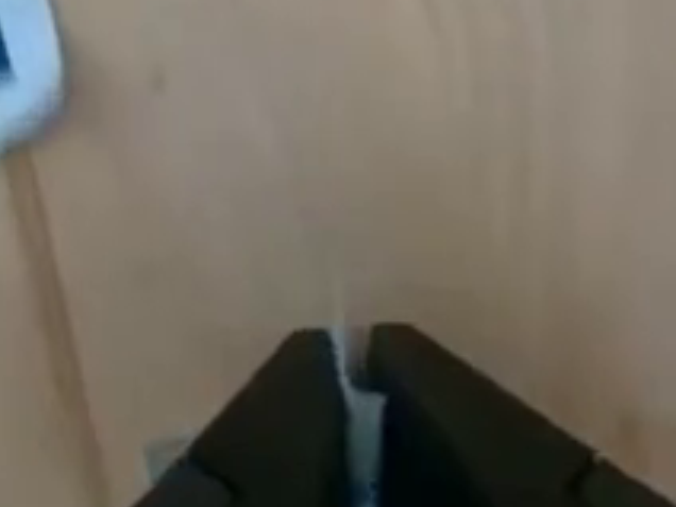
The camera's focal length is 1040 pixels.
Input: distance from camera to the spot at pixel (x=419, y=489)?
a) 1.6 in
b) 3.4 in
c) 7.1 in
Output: b
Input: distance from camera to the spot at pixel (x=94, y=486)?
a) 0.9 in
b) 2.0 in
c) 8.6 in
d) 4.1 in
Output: d
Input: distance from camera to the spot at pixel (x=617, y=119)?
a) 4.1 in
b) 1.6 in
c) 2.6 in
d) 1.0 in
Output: a
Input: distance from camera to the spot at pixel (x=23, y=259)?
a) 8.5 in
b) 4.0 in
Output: b
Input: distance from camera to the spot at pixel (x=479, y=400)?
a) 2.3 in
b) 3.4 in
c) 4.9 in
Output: b
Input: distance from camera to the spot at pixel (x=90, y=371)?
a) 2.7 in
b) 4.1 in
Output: b
